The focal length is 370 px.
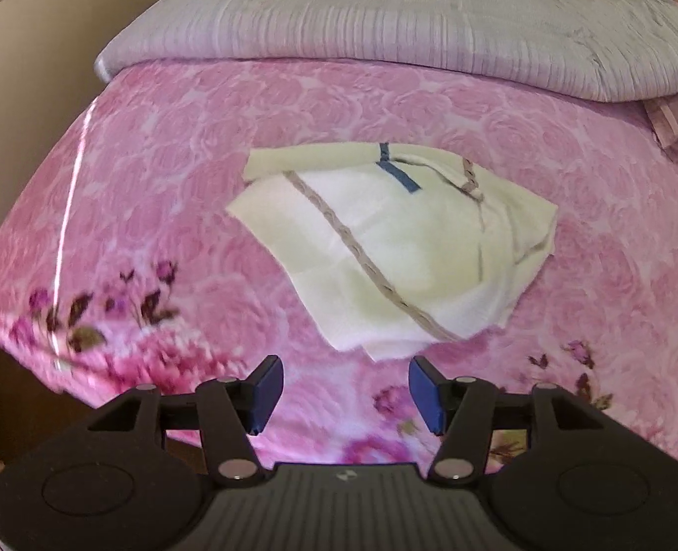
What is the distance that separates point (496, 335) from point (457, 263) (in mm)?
113

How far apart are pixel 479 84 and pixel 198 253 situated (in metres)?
0.682

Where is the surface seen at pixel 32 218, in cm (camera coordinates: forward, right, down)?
(58.5, -65.3, -12.3)

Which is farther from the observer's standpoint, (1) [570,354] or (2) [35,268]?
(2) [35,268]

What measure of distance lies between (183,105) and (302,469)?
2.836 feet

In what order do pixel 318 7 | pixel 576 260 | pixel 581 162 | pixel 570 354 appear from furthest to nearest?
pixel 318 7 > pixel 581 162 > pixel 576 260 > pixel 570 354

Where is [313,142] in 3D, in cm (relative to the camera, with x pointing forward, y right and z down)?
(65.0, -4.7, -24.3)

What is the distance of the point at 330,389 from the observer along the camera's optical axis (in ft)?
1.426

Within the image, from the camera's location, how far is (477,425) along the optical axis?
0.251 ft

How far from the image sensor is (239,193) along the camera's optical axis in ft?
1.959

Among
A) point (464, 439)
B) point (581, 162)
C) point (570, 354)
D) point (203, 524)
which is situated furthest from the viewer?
point (581, 162)

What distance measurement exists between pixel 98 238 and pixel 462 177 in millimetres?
611

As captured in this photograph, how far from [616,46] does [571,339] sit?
30.79 inches

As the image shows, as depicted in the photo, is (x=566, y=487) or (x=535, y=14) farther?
(x=535, y=14)

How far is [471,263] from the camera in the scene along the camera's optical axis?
442 millimetres

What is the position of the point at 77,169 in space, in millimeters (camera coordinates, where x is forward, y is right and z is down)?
(648, -577, -235)

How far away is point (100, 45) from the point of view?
4.402 feet

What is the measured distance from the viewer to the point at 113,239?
1.826 feet

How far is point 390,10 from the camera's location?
69.8 cm

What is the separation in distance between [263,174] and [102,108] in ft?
1.856

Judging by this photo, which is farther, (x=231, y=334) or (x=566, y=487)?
(x=231, y=334)

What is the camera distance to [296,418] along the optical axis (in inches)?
16.56

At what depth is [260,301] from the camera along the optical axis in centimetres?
49.5
